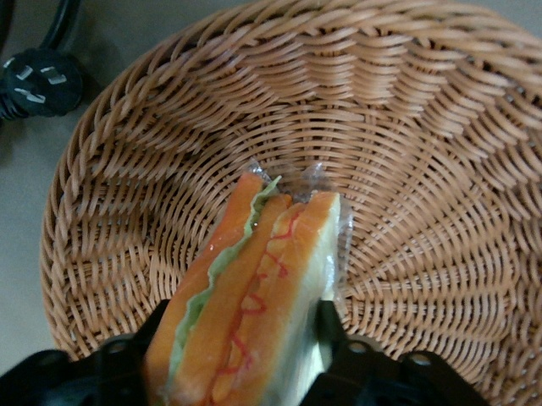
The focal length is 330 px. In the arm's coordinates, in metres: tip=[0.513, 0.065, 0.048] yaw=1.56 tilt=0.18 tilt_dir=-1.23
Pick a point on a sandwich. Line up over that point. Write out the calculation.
Sandwich: pixel (255, 296)
Going straight down, the gripper lands at: (263, 279)
Offset right in the picture ≈ 0.012 m, after correcting for the viewing angle (in raw pixels, the point is left of the landing spot)
Offset up in the picture ≈ 0.028 m, after correcting for the viewing angle (in raw pixels, the point is below the landing spot)
Picture right, in the arm's axes = (cos(yaw), sin(yaw)) = (cos(1.56), sin(1.56)) = (0.011, 1.000)
Picture up, in the arm's axes = (-sin(yaw), cos(yaw)) = (-1.000, 0.011)
Move = offset right × picture right + offset up × picture up = 0.012 × (0.011, 1.000) + 0.028 × (-1.000, 0.011) = (-0.028, 0.012) m
Target = tip + move = (0.513, 0.065) + (-0.028, 0.012) = (0.485, 0.077) m
Distance to move = √((-0.028)² + 0.012²) = 0.030 m
Lined up before moving (within 0.02 m)? 0.030 ≥ 0.02, so no
